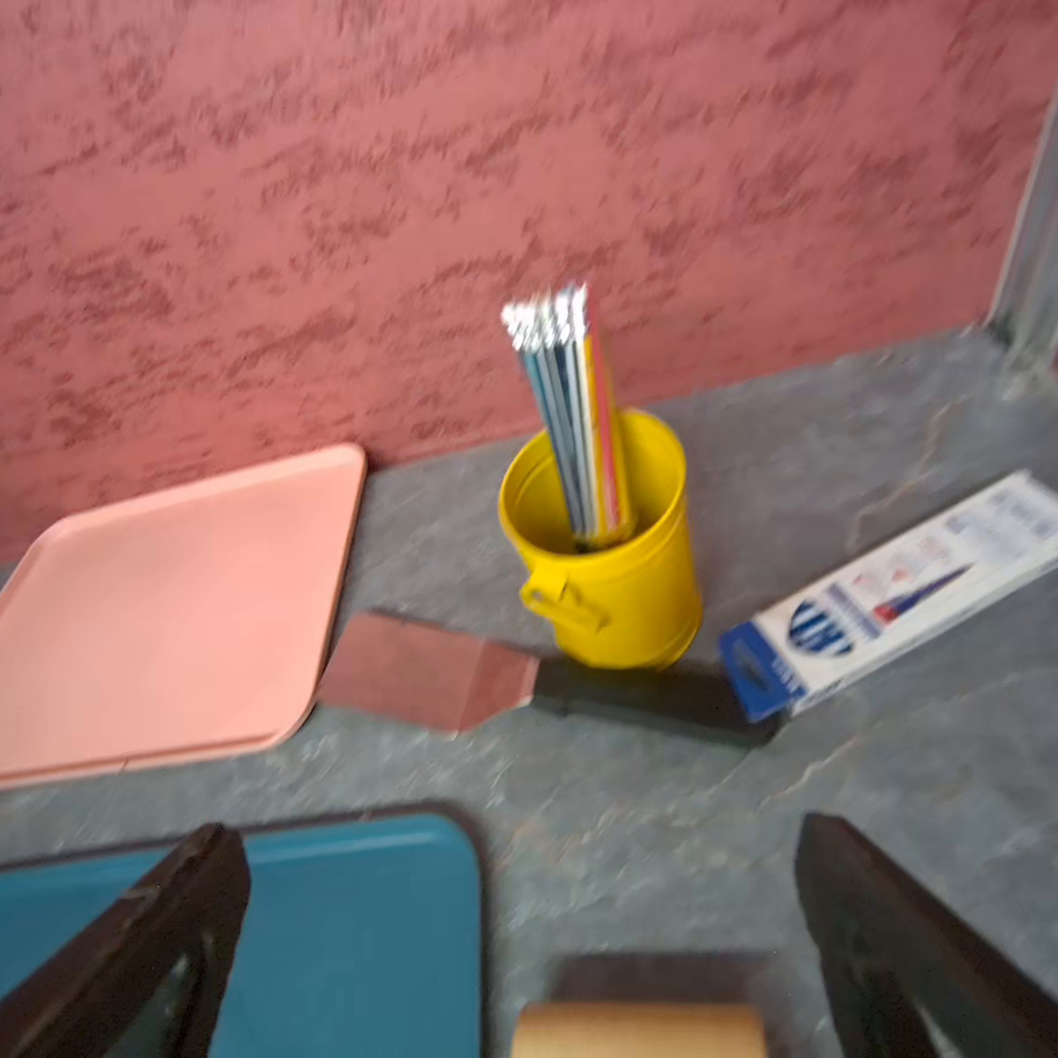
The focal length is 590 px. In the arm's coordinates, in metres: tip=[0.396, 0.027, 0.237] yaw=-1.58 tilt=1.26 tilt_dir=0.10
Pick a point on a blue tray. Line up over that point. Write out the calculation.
Blue tray: pixel (355, 975)
Spot straight below the gripper: (667, 1022)
Error right in the image ≈ -0.151 m
Error up in the image ≈ 0.024 m
Image right, in the arm's axes = (cos(yaw), sin(yaw)) = (cos(-1.58), sin(-1.58)) = (-0.009, -1.000)
Image up, in the arm's axes = (-sin(yaw), cos(yaw)) = (1.000, -0.009)
Move = error right × image right + error up × image up = -0.151 × (-0.009, -1.000) + 0.024 × (1.000, -0.009) = (0.025, 0.151) m
New position = tip + move = (0.396, 0.027) + (0.025, 0.151) = (0.421, 0.178) m
Length of the move = √(0.025² + 0.151²) = 0.153 m
Already lined up (within 0.02 m)? 0.153 ≥ 0.02, so no
